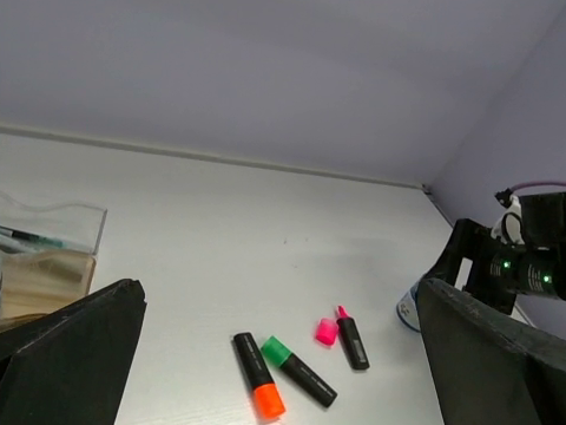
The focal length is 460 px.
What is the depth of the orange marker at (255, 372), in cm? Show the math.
Physical size ~ 10.5 cm
Opposite edges: (239, 333), (274, 416)
Size in pixels = sqrt((274 - 239)**2 + (416 - 333)**2) = 90 px
Distance = focal length * physical size / size in pixels = 460 * 10.5 / 90 = 53.7 cm
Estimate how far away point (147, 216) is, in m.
0.635
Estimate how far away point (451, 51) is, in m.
0.859
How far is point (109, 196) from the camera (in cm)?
63.1
